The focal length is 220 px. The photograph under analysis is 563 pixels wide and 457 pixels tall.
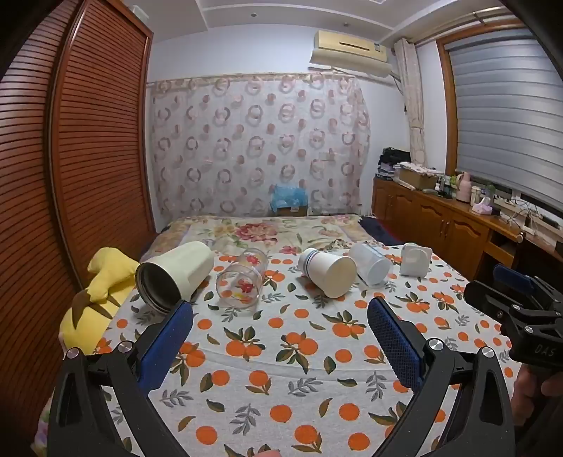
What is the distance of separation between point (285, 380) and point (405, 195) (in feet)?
6.399

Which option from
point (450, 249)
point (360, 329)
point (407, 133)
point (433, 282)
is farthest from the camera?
point (407, 133)

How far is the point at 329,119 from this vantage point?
192.8 centimetres

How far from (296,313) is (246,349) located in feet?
0.311

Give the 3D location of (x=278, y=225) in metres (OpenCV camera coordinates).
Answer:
(-0.017, -0.093, 1.433)

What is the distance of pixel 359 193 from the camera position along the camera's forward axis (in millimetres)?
2256

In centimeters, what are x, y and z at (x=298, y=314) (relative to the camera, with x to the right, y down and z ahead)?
(2.5, 10.9, 30.0)

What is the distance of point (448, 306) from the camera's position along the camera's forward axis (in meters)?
0.281

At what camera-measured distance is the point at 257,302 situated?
325 millimetres

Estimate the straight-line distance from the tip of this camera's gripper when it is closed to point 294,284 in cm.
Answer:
24.7

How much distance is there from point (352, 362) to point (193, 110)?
90.36 inches

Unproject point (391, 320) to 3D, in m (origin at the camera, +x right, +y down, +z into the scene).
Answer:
(0.049, 0.036, 0.083)

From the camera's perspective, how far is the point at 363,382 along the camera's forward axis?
187mm

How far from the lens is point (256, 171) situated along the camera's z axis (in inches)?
82.11

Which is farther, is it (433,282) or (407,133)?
(407,133)

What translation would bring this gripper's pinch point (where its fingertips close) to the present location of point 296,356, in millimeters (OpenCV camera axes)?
(18, 105, 99)

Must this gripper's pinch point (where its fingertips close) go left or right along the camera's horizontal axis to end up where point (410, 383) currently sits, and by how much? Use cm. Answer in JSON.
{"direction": "right", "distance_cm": 4.9}

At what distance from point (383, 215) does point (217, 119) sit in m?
1.961

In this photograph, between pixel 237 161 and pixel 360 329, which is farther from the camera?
pixel 237 161

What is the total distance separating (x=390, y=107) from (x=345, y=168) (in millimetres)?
981

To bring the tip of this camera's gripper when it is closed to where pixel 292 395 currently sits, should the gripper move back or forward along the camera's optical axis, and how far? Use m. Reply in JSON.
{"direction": "forward", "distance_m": 0.050}

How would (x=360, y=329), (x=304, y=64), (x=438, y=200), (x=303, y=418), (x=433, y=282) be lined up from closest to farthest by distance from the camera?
(x=303, y=418) → (x=360, y=329) → (x=433, y=282) → (x=438, y=200) → (x=304, y=64)

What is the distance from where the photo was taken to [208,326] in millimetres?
273

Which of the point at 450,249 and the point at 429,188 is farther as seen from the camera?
the point at 429,188

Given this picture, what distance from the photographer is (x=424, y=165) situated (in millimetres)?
1766

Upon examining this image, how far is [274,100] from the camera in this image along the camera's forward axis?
1.822 m

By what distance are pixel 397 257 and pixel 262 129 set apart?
190.8 cm
